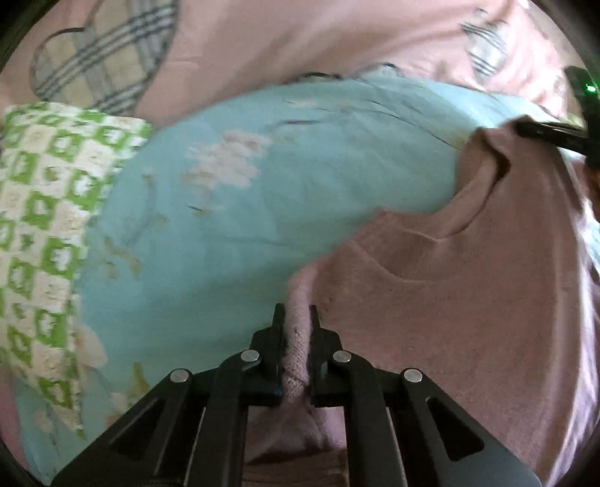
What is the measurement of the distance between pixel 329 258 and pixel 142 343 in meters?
0.148

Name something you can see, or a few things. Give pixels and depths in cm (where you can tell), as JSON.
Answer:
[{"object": "small pink sweater", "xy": [469, 300], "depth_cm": 14.0}, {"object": "light blue blanket", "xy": [233, 210], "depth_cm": 17.6}, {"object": "pink sheet", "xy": [300, 38]}]

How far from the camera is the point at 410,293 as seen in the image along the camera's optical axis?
0.482 feet

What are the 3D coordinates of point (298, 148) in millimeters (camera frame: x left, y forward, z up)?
(-2, 193, 91)

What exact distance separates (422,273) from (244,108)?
261mm

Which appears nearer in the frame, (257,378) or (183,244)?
(257,378)

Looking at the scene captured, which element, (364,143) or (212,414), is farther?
(364,143)

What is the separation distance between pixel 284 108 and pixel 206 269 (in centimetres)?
19.9

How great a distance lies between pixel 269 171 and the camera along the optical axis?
185 millimetres

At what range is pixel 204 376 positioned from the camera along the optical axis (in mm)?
70

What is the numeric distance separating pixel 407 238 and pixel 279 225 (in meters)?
0.095

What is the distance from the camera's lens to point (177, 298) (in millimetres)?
146

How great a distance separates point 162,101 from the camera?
239 millimetres

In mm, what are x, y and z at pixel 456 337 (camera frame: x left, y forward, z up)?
(-117, 130, -64)

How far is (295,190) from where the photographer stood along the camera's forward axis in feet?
0.571

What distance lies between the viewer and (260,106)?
238 mm

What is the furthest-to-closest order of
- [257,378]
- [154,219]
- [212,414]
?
1. [154,219]
2. [257,378]
3. [212,414]

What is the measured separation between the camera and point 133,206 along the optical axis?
19.4cm
